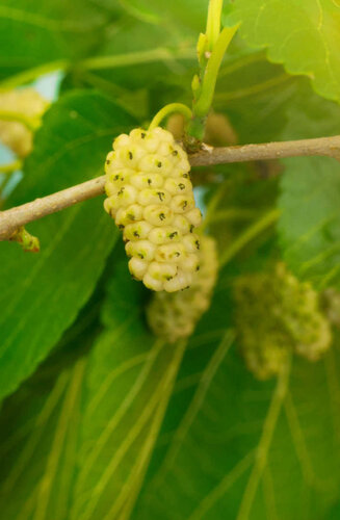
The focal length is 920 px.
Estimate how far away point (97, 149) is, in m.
0.181
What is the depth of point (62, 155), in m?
0.177
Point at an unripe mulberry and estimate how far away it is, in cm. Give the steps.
Position in the image: (154, 207)
Opposite edges: (137, 130), (173, 290)
Apparent span = sqrt((173 - 137)^2 + (290 - 130)^2) = 164 px
Physical span: about 2.4 cm
Distance from the camera = focal length * physical span / apparent span = 920 * 2.4 / 164 = 13.5 cm
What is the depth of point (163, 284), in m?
0.135
